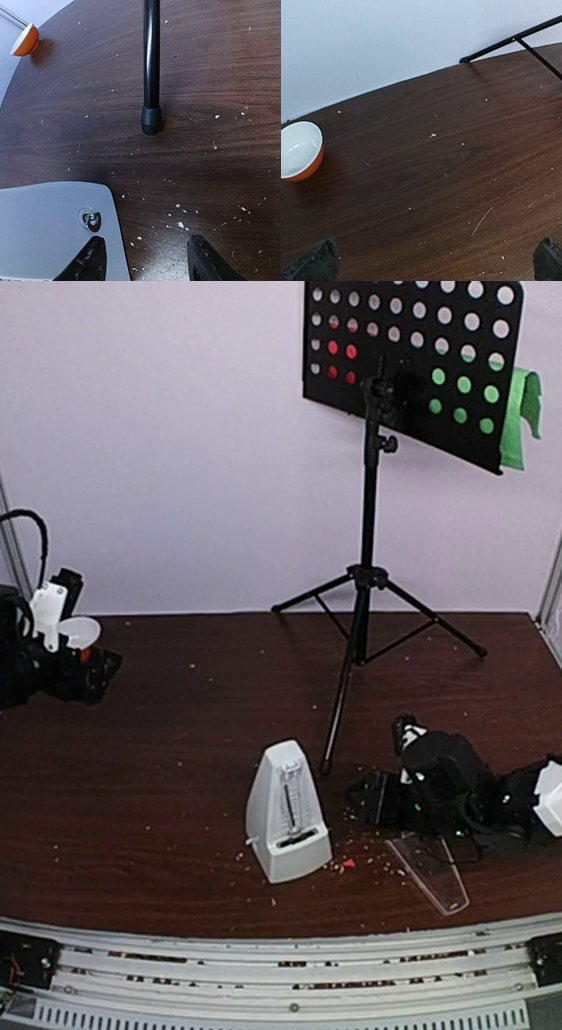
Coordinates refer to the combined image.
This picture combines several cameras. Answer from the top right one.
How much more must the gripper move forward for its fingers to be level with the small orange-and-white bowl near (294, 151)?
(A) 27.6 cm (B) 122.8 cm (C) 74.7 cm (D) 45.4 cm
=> (A)
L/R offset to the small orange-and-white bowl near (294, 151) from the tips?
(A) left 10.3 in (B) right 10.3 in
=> (A)
